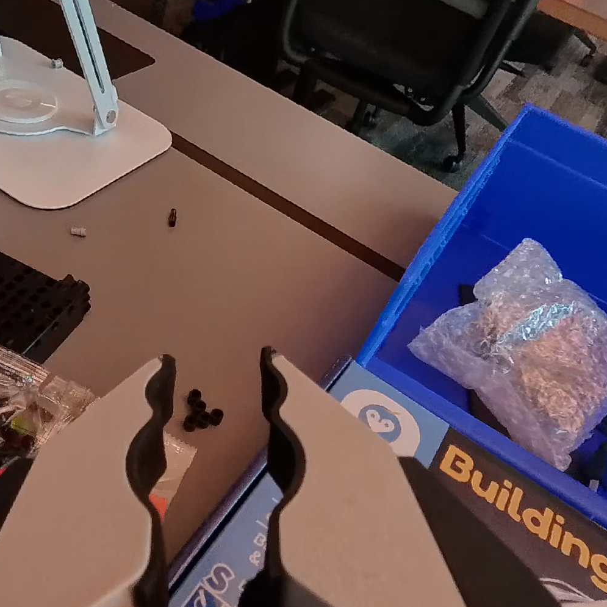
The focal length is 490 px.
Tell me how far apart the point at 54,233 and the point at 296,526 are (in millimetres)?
334

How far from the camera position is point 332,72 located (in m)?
1.45

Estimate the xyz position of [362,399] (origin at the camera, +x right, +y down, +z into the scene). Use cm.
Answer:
(2.8, 5.1, 25.3)

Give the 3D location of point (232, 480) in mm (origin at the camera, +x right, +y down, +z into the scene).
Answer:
(-41, 98, 256)

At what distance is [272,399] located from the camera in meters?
0.12

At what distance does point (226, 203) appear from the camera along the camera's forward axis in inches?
16.94

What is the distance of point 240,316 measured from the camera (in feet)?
1.14

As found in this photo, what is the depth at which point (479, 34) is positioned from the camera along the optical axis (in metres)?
1.29

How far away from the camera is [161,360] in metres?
0.12

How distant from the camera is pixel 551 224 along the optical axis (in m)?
0.49

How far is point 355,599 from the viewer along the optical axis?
63 mm

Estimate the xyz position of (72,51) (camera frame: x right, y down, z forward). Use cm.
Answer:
(-23.9, -24.8, 52.3)

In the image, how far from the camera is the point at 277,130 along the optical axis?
21.19 inches
